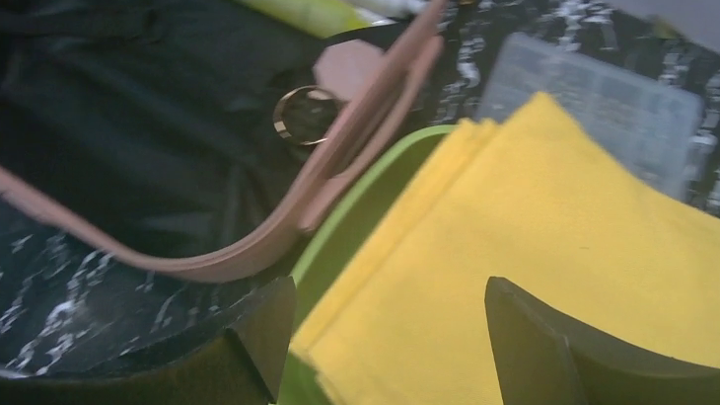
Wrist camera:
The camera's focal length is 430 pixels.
- Approach-axis distance from fingertips to the luggage at x=138, y=82, please.
- 321mm
- What's the horizontal offset of the yellow-green tube from the tool tip in this view?
- left: 75mm
- Side of the luggage at x=138, y=82 with respect to the end effector: left or right?
- left
- What depth would a depth sensor at the camera report for the yellow-green tube?
- 417mm
